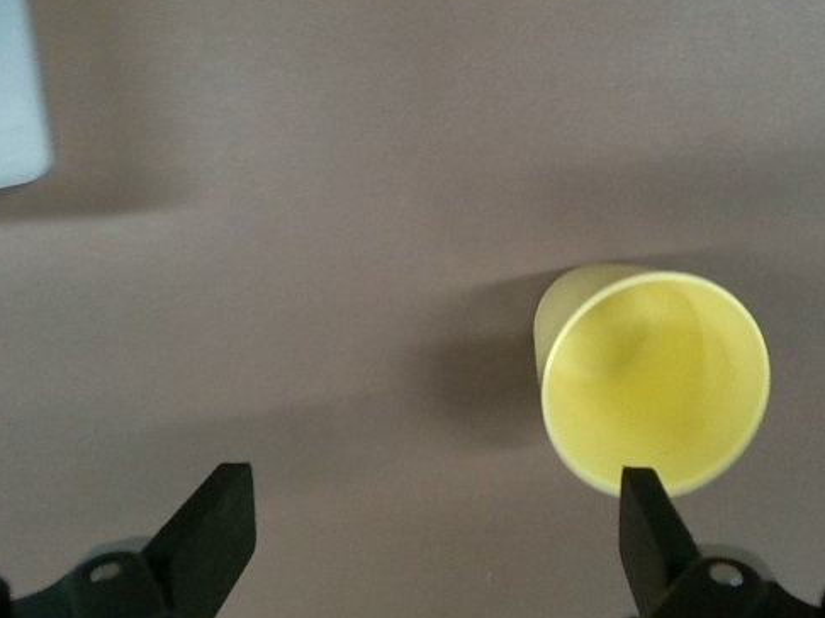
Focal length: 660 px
**What left/right and up/down correction puts the yellow cup dead ahead of the jaws?**
8.5 centimetres right, 1.1 centimetres up

**Quick check: fingertips to the yellow cup, along the approach axis, how far?**
12.0 centimetres

